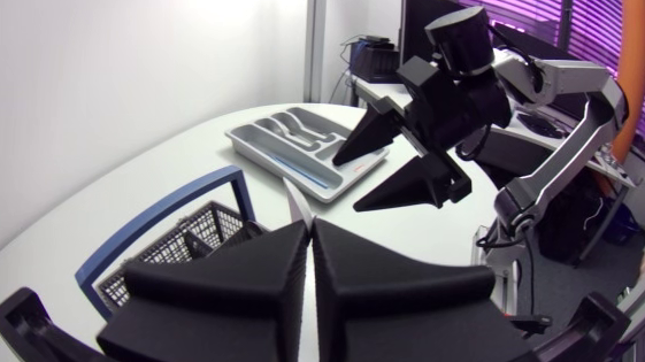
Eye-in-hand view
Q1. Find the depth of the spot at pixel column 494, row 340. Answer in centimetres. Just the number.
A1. 2.9

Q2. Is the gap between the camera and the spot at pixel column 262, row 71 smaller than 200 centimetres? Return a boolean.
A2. true

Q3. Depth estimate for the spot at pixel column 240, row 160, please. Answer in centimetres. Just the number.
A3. 65.5

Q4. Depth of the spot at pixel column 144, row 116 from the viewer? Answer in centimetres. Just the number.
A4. 62.6

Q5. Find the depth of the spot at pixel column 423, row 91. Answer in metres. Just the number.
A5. 0.193

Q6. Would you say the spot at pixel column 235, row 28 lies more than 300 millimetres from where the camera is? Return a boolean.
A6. true

